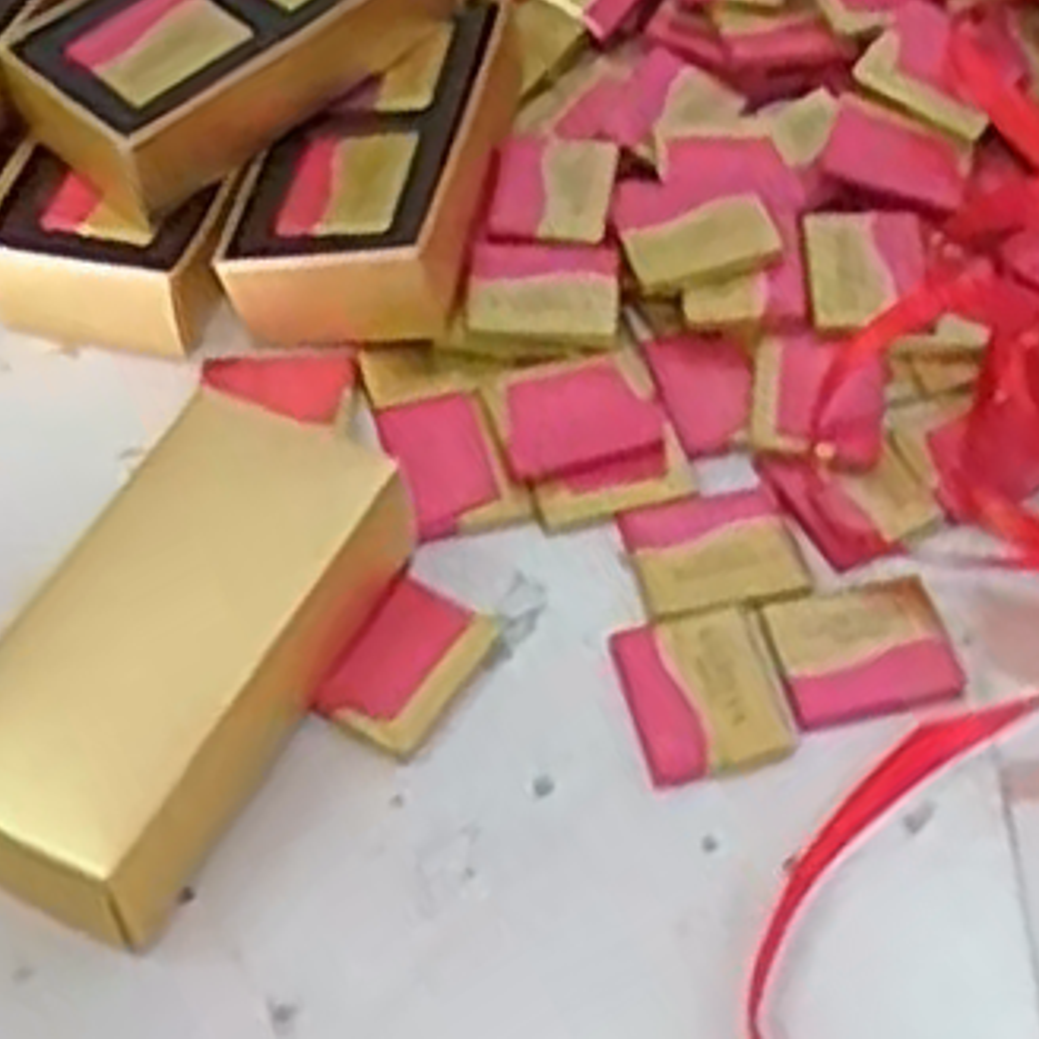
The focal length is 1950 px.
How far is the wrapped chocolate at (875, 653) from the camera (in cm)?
43.9
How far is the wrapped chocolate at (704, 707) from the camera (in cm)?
43.1
